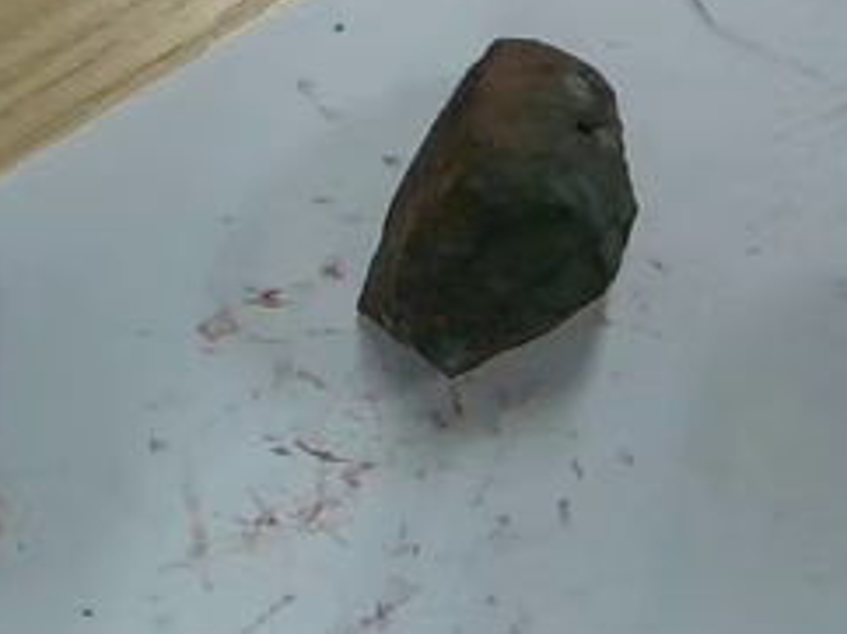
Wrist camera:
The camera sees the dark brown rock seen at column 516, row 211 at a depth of 0.10 m.
